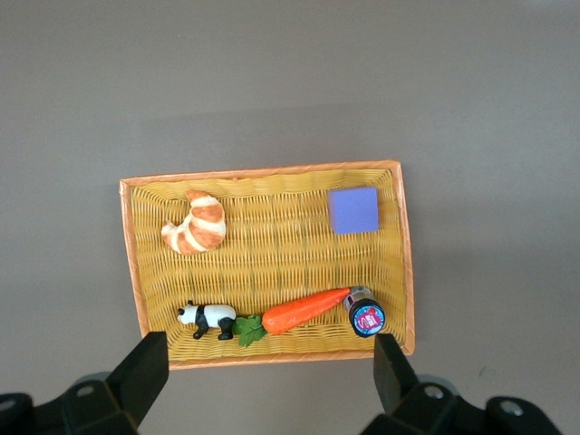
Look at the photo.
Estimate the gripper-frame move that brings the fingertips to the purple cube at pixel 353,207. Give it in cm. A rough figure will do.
9 centimeters to the right, 5 centimeters up, 33 centimeters forward
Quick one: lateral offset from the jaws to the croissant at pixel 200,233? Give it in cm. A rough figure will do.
12 centimeters to the left
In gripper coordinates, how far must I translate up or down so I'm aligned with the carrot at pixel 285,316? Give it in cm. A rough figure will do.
11 centimeters down
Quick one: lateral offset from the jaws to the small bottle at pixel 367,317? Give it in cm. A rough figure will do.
11 centimeters to the right
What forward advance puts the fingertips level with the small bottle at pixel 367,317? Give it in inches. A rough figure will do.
12 inches
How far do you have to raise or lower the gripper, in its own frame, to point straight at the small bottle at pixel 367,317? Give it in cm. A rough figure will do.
10 centimeters down
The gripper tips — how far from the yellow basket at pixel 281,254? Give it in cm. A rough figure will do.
39 centimeters
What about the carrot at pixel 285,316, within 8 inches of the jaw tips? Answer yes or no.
No
